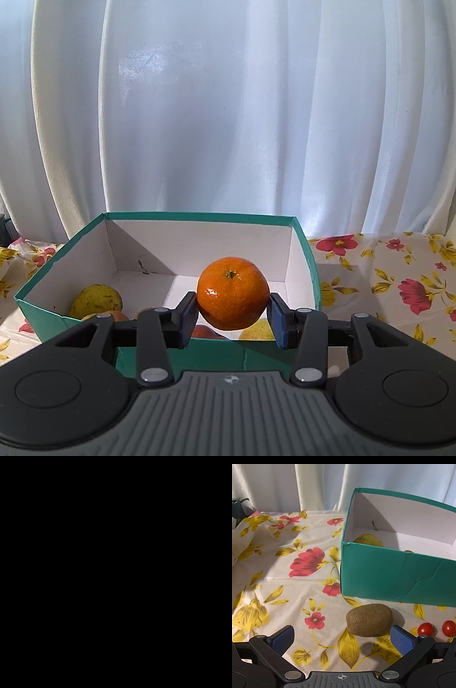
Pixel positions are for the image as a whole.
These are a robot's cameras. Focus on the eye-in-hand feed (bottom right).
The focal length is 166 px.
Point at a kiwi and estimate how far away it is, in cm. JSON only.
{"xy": [369, 623], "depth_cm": 21.2}
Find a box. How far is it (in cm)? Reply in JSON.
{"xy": [414, 578], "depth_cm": 21.4}
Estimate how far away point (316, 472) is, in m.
0.330
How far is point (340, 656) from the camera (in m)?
0.216
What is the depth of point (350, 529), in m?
0.301
